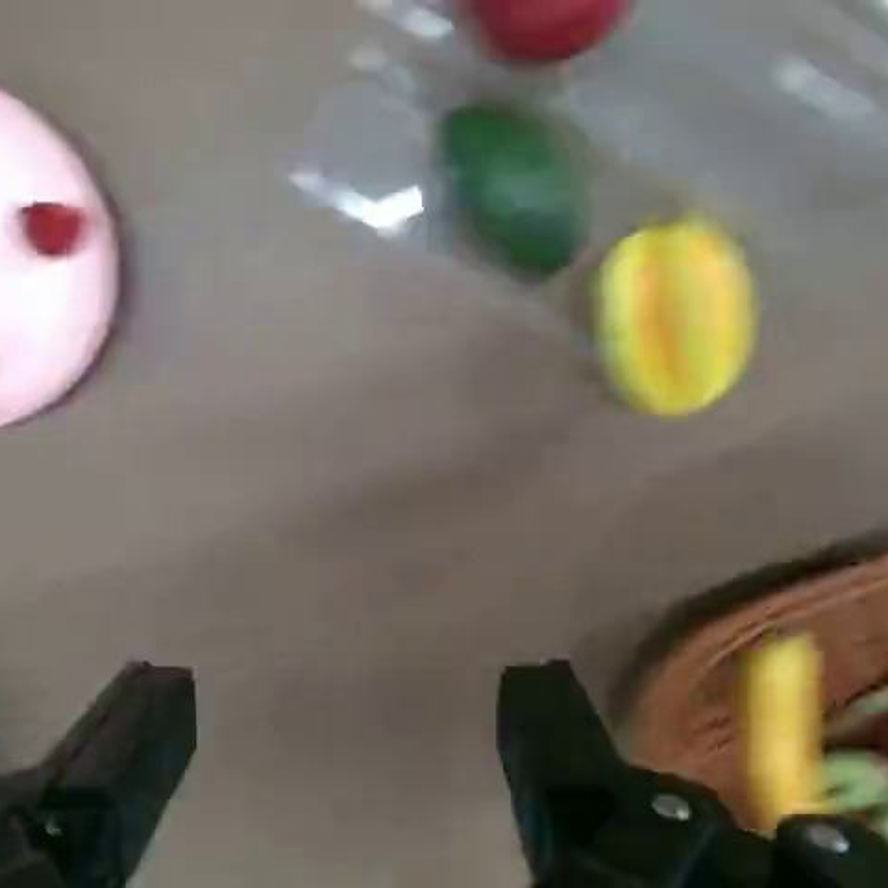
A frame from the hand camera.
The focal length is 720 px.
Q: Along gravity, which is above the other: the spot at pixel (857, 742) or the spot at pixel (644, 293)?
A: The spot at pixel (644, 293).
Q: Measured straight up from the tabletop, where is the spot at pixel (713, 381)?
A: Approximately 86 mm.
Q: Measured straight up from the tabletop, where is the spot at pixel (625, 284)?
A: Approximately 76 mm.
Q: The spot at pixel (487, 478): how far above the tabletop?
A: Approximately 0 mm.
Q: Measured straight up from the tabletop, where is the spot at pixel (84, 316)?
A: Approximately 15 mm.
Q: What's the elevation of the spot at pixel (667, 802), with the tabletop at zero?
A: Approximately 373 mm.
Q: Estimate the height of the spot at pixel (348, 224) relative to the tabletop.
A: Approximately 0 mm.
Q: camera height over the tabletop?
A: Approximately 452 mm.
